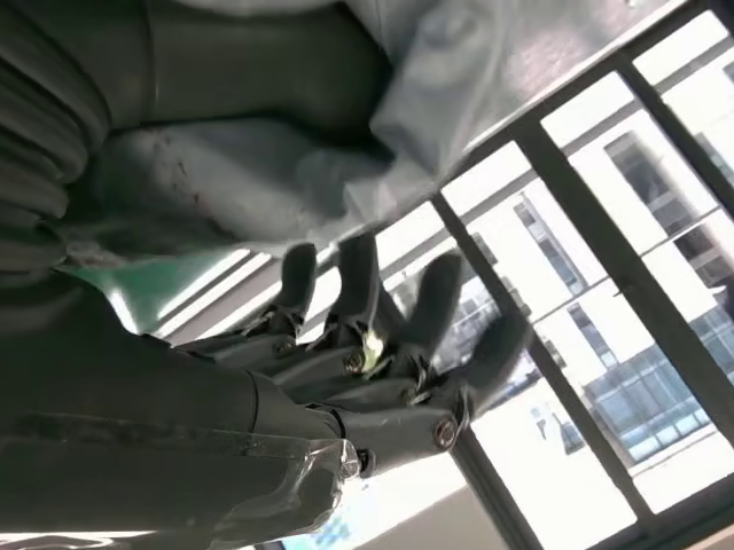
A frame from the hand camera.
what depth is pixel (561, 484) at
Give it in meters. 2.81
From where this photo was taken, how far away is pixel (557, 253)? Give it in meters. 2.95
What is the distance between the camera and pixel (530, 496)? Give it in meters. 2.85
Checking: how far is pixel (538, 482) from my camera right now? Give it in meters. 2.84
